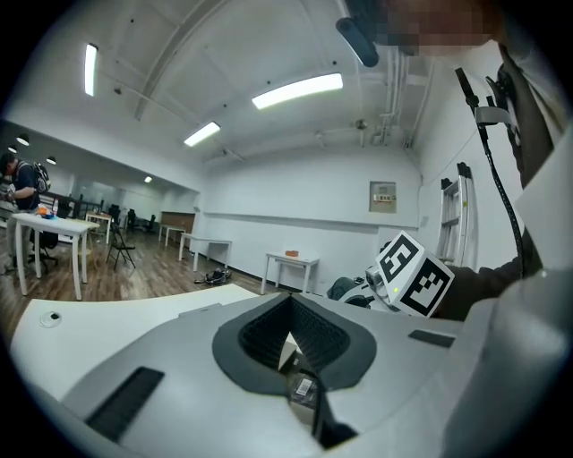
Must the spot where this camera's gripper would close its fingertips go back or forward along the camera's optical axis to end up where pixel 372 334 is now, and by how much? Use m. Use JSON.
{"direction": "back", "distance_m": 0.058}

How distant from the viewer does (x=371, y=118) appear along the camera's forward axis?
1.758 m

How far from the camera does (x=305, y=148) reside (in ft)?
9.084

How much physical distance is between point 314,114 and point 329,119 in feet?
0.907

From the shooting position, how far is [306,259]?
2129mm

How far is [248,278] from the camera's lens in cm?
285.4

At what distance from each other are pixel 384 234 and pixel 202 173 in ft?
17.118

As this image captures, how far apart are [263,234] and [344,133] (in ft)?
8.778

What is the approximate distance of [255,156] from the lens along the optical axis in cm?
335.3

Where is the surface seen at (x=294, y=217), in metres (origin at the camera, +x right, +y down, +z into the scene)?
(0.111, -0.174, 2.654)

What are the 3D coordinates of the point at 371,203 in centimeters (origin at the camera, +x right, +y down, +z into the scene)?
(141.2, -39.7, 210.2)

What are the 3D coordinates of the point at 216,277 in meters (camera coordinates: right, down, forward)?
(-1.343, 0.954, 2.270)

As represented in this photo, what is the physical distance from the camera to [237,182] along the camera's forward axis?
11.398ft

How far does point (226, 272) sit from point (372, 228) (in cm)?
285.5

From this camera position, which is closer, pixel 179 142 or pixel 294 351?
pixel 294 351

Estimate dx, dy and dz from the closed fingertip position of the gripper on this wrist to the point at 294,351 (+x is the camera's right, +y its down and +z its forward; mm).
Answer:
(2, 176, 86)

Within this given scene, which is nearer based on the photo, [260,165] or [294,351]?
[294,351]

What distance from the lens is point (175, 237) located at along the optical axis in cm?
481.4

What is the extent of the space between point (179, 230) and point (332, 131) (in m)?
5.569

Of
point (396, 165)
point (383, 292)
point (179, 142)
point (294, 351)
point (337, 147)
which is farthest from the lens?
point (179, 142)

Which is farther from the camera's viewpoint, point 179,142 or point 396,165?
point 179,142

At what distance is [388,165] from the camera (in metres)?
2.029

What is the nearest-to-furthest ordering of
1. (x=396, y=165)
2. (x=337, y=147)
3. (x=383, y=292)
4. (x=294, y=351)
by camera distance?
(x=383, y=292) < (x=294, y=351) < (x=396, y=165) < (x=337, y=147)

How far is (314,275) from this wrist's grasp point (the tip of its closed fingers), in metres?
2.507

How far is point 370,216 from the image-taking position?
208.1 cm

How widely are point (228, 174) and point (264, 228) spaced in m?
2.126

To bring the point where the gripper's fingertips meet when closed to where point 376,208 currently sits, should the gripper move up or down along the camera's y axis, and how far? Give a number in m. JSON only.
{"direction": "up", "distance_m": 0.354}
